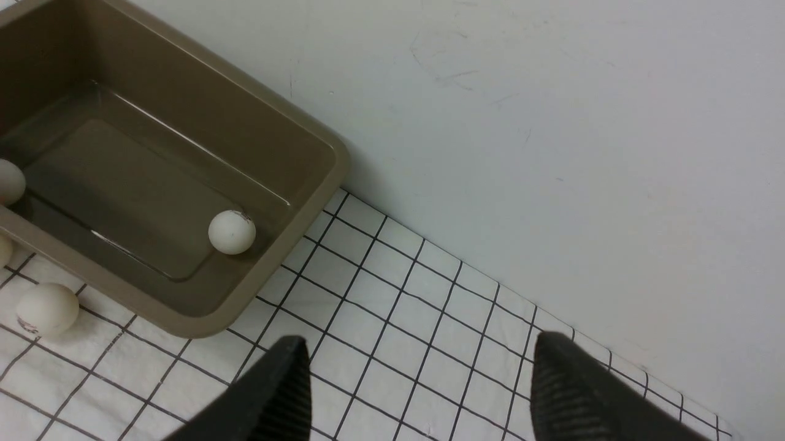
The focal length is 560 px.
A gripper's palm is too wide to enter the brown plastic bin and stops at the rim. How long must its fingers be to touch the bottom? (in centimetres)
8.8 centimeters
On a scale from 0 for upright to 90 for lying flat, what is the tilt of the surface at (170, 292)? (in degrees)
90°
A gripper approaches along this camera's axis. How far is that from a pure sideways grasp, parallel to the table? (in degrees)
52°
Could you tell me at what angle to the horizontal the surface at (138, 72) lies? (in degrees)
81°
